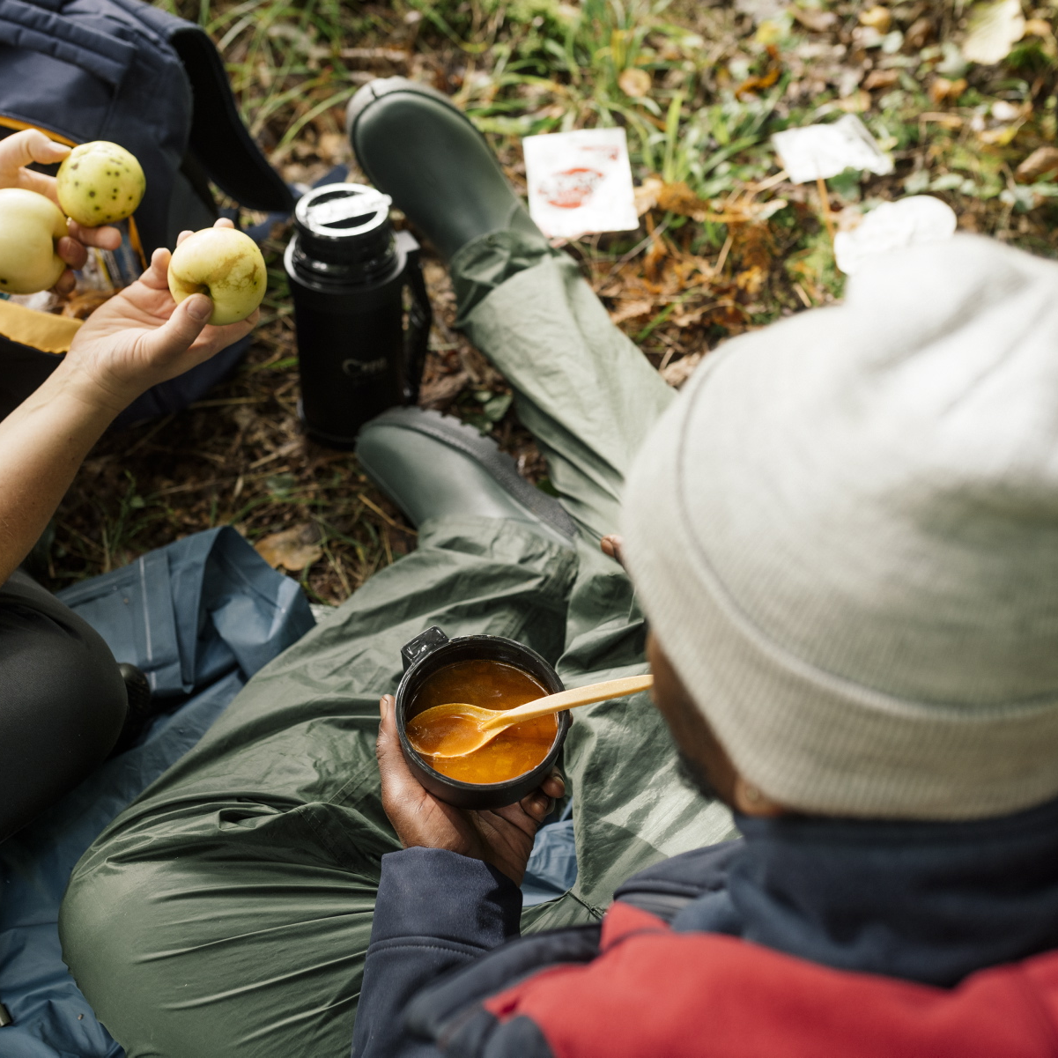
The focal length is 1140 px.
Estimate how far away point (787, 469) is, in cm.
43.3
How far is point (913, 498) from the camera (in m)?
0.413
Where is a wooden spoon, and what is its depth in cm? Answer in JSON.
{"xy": [491, 723], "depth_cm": 74.0}
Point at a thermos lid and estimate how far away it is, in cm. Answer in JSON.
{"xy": [345, 225], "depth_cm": 98.2}
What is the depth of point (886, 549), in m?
0.419
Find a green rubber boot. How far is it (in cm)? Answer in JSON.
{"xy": [451, 473], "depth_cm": 107.2}
